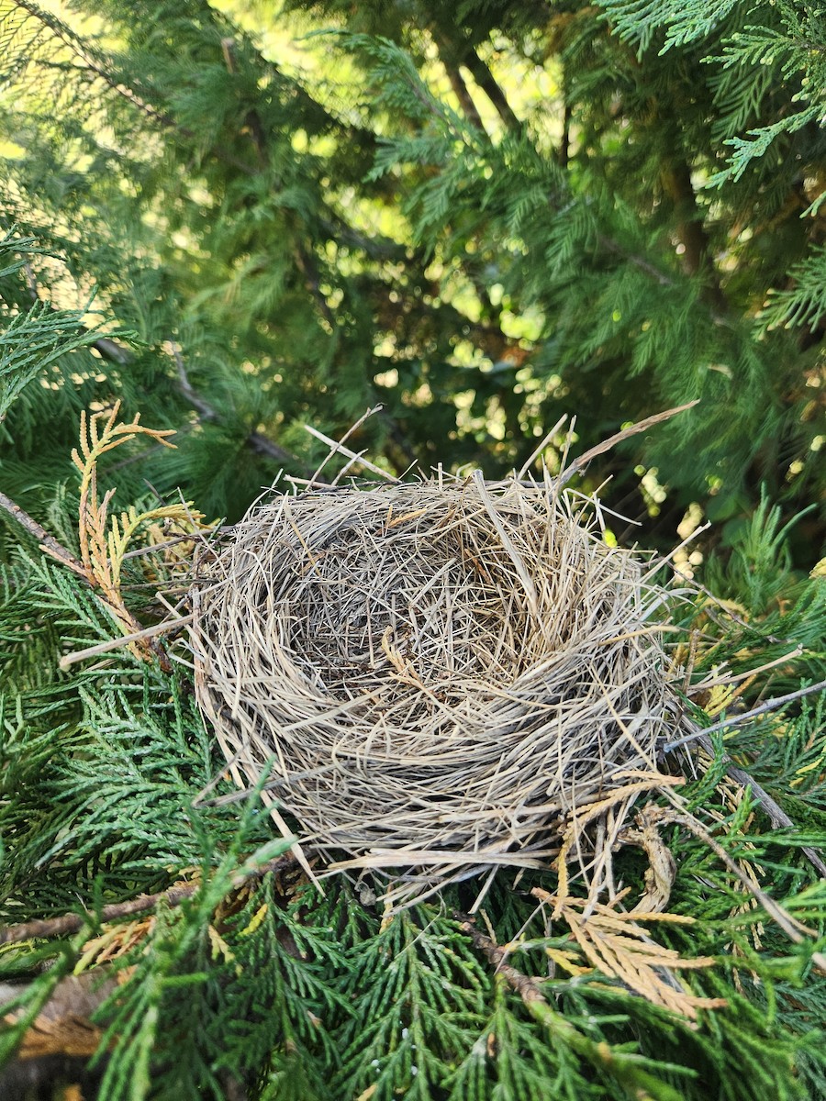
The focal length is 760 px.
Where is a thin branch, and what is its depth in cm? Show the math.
Position in the image: (618, 440)
Endpoints: (556, 479), (698, 398)
Size in the image = √((698 - 556)² + (479 - 398)²) = 163 px
Actual size ≈ 4.6 cm
Distance = focal length × actual size / size in the image = 760 × 4.6 / 163 = 21.4 cm
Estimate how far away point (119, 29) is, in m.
0.322
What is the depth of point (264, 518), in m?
0.221
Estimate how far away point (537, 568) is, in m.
0.219
